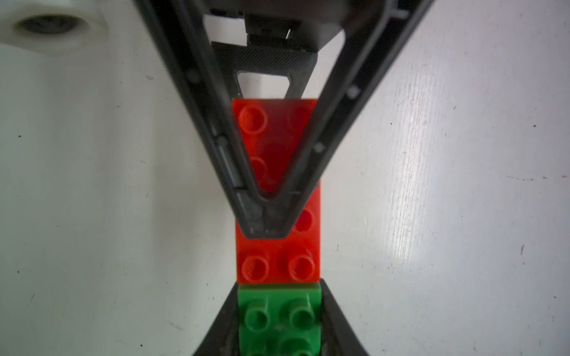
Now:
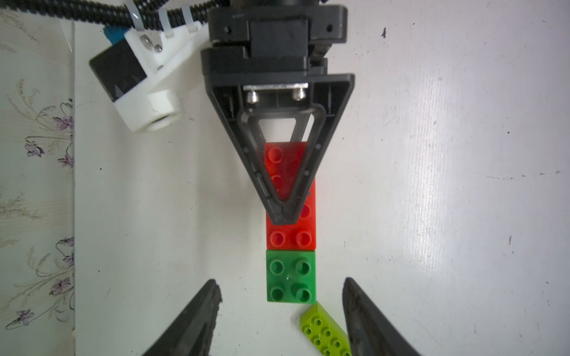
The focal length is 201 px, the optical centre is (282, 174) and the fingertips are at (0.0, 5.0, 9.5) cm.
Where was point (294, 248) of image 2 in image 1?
[286, 282]
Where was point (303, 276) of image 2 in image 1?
[302, 332]
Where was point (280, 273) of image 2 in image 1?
[263, 329]
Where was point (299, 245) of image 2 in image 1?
[294, 279]
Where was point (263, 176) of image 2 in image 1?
[232, 145]
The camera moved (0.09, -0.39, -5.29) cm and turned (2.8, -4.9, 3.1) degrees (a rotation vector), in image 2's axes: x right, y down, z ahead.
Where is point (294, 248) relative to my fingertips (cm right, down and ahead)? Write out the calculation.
Same point in image 1: (286, 282)
Lens distortion: small
Without the rotation = (286, 282) rotated by (-2.8, 4.9, -3.1) degrees = (310, 295)
Shift in y = 295 − 248 = 47 px
Pixels from centre = 295 − 174 = 121 px
Depth = (focal length × move down − pixels from centre × move ahead) ÷ shift = (201 × (-0.39) − 121 × (-5.29)) ÷ 47 = (-78.39 − (-640.09)) ÷ 47 = 561.7 ÷ 47 = 12.0 cm
Right of the camera ≈ 0.8 cm
Down from the camera ≈ 4.1 cm
From the fingertips = (right, down, depth) − fingertips = (0.8, 4.1, 12.0) − (0.0, 5.0, 9.5) = (0.8, -0.9, 2.5) cm
Would closing now pinch that exact spot? no
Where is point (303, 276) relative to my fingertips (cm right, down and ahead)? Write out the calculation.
Same point in image 1: (302, 332)
Lens distortion: small
Without the rotation = (302, 332) rotated by (-2.8, 4.9, -3.1) degrees = (330, 349)
Shift in y = 349 − 276 = 73 px
Pixels from centre = 349 − 174 = 175 px
Depth = (focal length × move down − pixels from centre × move ahead) ÷ shift = (201 × (-0.39) − 175 × (-5.29)) ÷ 73 = (-78.39 − (-925.75)) ÷ 73 = 847.36 ÷ 73 = 11.6 cm
Right of the camera ≈ 1.3 cm
Down from the camera ≈ 5.5 cm
From the fingertips = (right, down, depth) − fingertips = (1.3, 5.5, 11.6) − (0.0, 5.0, 9.5) = (1.3, 0.5, 2.1) cm
Would closing now pinch that exact spot? no
